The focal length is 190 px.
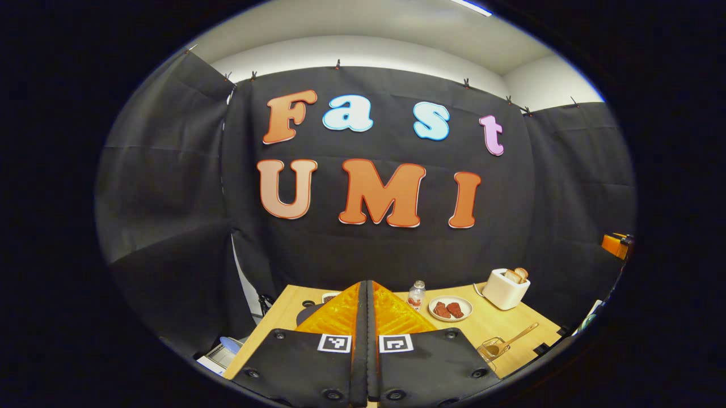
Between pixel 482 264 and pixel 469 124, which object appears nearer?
pixel 469 124

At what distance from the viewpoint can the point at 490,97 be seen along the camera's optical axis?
2.305 ft

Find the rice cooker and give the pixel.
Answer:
[309, 313]

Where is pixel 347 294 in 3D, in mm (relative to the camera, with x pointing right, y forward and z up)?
(-12, 127, -78)

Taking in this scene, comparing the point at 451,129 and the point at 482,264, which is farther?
the point at 482,264

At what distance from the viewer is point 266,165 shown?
76.6 cm

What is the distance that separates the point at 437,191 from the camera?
30.31 inches

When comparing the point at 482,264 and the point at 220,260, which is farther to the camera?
the point at 482,264

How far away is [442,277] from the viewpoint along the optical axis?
815mm

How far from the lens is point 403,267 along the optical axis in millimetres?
811

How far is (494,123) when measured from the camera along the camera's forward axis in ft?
2.373

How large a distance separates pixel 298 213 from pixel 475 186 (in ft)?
2.836

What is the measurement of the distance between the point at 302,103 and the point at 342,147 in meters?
0.356

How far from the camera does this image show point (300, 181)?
76.5 cm

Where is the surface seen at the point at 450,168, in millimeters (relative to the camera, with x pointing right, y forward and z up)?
(408, 757, 200)

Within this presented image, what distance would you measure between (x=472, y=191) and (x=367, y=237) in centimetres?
56.8

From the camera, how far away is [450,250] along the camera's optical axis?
0.801m

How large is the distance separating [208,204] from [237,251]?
1.186 ft

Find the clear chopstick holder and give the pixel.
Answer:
(494,341)
